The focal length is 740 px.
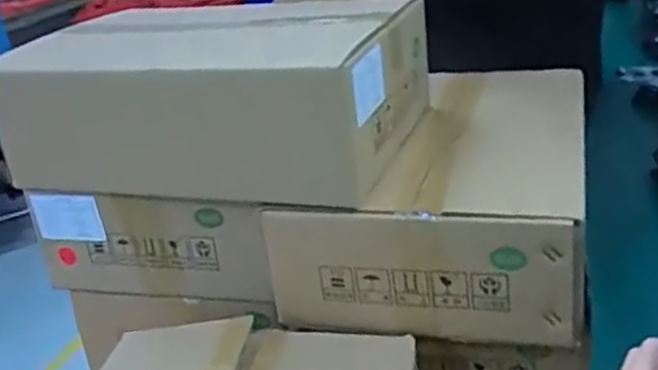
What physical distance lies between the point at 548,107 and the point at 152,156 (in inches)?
21.41

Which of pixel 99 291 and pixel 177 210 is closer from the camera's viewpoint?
pixel 177 210

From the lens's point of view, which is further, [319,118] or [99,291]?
[99,291]

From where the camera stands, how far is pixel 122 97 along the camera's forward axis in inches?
29.21

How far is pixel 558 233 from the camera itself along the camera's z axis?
2.156 ft

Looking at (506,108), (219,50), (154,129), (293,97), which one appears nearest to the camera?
(293,97)

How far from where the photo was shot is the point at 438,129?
0.92 m

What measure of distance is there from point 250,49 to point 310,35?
73 mm

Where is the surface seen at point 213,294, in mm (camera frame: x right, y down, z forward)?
(-136, 129, 870)

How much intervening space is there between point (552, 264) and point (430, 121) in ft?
1.02

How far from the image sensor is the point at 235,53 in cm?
87.5

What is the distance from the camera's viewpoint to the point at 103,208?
847 mm

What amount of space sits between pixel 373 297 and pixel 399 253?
0.212 ft

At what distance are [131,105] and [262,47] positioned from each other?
178 millimetres

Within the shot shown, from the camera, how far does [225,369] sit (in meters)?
0.72

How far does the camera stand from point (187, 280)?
87.3 cm

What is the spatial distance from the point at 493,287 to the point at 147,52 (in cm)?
49.7

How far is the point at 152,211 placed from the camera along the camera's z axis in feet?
2.72

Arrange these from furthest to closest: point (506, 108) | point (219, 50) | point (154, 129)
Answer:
point (506, 108), point (219, 50), point (154, 129)

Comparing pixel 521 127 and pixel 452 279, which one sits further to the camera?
pixel 521 127

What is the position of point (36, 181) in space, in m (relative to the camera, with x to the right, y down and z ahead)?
(-0.335, -0.004, 0.844)

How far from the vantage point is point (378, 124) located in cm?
76.0

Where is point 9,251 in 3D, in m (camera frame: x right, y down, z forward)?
(-1.070, 0.224, 2.476)
